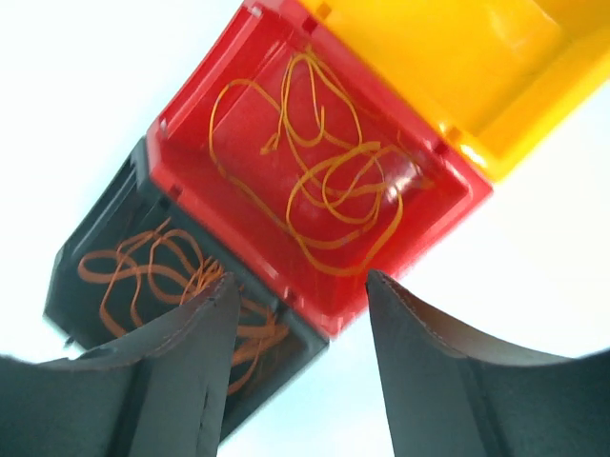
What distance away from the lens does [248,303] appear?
10.36 inches

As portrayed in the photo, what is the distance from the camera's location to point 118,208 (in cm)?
25.2

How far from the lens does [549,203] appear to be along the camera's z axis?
0.25 metres

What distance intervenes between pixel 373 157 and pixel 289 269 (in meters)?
0.10

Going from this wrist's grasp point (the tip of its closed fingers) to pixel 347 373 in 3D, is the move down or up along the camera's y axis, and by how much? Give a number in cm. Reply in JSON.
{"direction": "down", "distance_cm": 9.5}

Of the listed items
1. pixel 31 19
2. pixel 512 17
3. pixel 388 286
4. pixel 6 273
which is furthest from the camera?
pixel 6 273

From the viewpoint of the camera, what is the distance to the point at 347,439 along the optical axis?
0.31 m

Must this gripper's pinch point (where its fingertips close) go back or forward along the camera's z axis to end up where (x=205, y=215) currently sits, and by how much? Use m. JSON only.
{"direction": "forward", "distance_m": 0.057}

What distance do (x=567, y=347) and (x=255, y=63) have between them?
29.7 cm

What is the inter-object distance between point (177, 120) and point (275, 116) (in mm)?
64

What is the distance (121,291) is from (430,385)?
0.25 m

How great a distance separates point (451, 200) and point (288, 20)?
12.2cm

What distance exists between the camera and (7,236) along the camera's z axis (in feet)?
1.03

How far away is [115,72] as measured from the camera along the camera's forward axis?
0.27 m

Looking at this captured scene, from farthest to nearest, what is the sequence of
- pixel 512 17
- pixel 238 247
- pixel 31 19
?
pixel 31 19 → pixel 512 17 → pixel 238 247

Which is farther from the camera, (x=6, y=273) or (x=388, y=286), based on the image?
(x=6, y=273)

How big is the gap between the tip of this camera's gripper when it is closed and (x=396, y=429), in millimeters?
64

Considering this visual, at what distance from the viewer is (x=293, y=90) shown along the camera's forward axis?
249 millimetres

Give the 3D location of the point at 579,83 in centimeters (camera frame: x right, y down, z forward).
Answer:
(12.8, -7.0, 17.2)

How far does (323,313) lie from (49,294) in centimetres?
18.2

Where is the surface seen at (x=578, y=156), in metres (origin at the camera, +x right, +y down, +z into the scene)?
(0.180, -0.051, 0.243)

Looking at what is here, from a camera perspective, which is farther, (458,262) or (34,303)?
(34,303)

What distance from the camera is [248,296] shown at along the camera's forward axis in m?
0.21

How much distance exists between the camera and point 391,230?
0.23 m

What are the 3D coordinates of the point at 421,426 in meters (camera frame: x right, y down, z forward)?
(0.026, 0.043, 0.083)

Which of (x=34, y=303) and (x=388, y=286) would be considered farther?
(x=34, y=303)

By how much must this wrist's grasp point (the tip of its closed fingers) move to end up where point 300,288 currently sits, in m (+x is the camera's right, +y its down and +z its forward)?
(-0.002, 0.014, 0.060)
